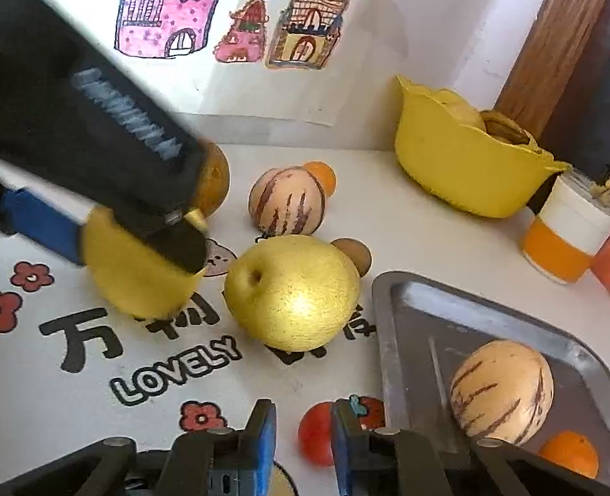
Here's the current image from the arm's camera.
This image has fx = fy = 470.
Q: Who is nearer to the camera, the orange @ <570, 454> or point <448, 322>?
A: the orange @ <570, 454>
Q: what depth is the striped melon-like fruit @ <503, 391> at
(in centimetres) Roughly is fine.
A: approximately 19 centimetres
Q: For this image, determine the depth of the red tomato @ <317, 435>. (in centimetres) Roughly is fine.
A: approximately 17 centimetres
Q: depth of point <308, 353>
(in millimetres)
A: approximately 224 millimetres
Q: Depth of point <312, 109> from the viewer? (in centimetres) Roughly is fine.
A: approximately 45 centimetres
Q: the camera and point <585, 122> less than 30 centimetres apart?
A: no
